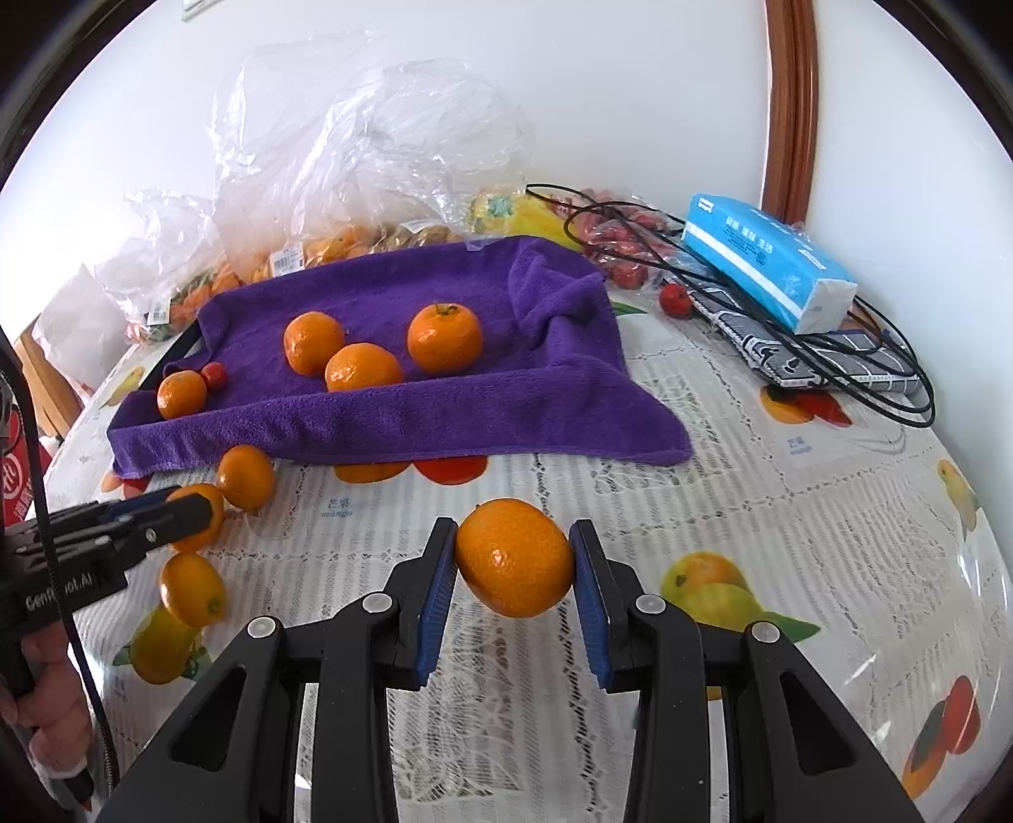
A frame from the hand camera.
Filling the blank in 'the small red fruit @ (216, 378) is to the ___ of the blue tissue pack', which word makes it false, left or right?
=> right
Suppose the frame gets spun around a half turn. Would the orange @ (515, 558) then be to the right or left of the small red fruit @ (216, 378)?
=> left
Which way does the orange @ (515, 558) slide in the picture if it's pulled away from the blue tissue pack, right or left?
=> left
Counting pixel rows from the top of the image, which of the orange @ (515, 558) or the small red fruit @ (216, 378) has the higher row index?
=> the orange
